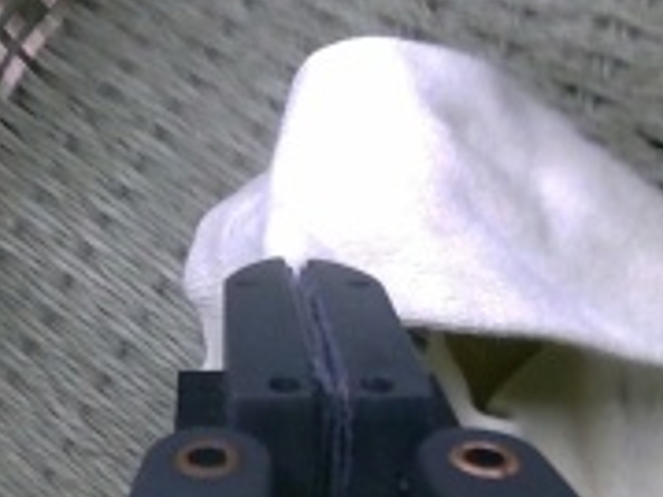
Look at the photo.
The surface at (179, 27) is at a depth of 25.1 centimeters.
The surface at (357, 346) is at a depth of 9.0 centimeters.
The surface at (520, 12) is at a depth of 22.7 centimeters.
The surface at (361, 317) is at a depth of 9.7 centimeters.
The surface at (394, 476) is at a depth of 8.2 centimeters.
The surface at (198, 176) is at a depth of 23.3 centimeters.
